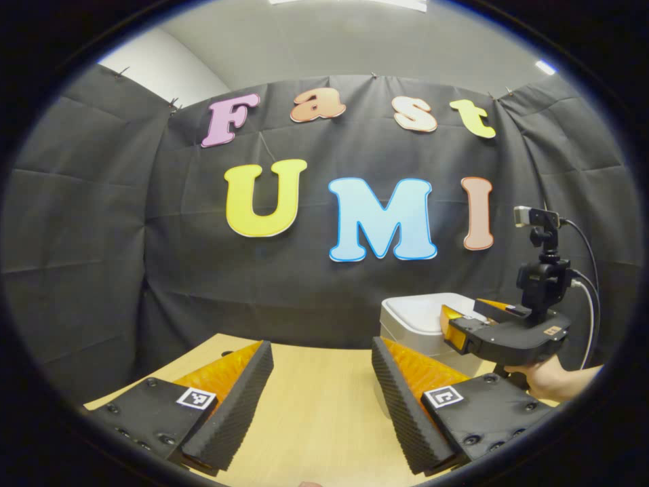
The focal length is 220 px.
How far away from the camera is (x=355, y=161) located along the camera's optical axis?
81.4cm

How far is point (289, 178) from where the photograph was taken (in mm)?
830

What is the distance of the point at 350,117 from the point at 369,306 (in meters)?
0.924

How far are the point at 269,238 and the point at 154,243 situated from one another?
0.646 m

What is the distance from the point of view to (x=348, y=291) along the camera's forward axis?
791mm

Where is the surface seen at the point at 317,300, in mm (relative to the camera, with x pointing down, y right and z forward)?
(246, -27, 793)

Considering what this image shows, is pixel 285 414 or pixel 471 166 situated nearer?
pixel 285 414

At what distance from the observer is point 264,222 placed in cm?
82.3

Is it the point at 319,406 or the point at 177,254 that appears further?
the point at 177,254

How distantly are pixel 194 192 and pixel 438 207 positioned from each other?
1084 millimetres

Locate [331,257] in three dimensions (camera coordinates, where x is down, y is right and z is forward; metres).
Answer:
(0.058, 0.025, 0.794)

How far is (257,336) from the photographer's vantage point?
31.42 inches

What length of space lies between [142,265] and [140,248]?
0.336ft

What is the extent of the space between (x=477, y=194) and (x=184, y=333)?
157.4cm

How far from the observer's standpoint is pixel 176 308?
0.827m

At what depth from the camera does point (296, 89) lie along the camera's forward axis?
0.884m

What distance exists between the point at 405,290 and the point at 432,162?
627 millimetres

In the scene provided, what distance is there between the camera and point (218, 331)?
0.815 meters

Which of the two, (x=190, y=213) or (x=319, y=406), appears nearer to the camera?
(x=319, y=406)

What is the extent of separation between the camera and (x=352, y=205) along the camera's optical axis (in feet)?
2.601

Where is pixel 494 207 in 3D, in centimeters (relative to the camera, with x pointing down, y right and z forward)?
(-20.4, 80.8, 78.5)
